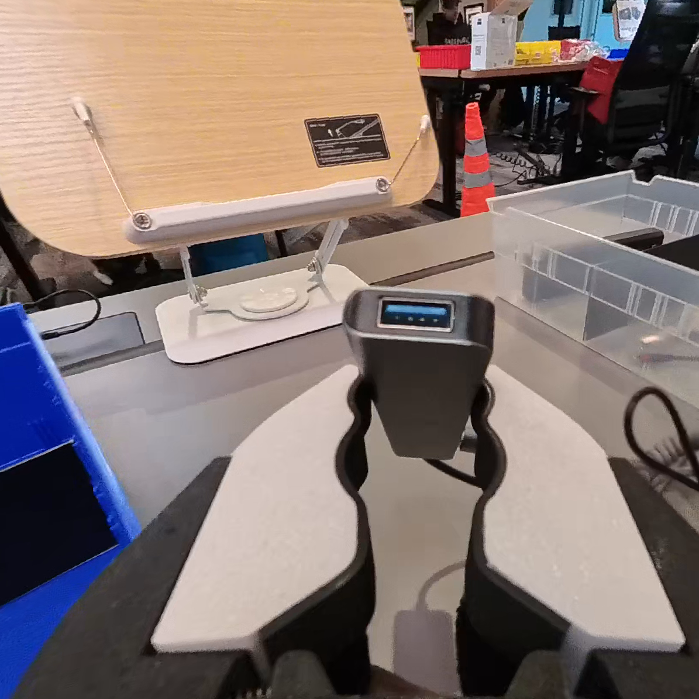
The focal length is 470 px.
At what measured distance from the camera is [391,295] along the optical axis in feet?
0.299

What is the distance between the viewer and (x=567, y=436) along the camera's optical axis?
9.1 cm

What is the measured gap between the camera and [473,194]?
6.458ft

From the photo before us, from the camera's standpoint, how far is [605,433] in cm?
30.9

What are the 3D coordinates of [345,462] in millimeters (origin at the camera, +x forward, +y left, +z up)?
(92, 0, -23)

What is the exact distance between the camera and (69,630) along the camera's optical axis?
0.066 m

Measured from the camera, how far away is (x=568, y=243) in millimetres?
389

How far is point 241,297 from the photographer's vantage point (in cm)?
56.7

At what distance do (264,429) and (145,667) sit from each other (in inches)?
1.99

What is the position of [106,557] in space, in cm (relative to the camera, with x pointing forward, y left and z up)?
(28.4, 13.6, -12.2)

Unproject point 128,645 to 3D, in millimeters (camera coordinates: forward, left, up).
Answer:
(62, 28, -39)

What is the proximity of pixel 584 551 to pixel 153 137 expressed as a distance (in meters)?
0.426

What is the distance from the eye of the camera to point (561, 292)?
41.9cm

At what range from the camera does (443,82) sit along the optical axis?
9.103 feet
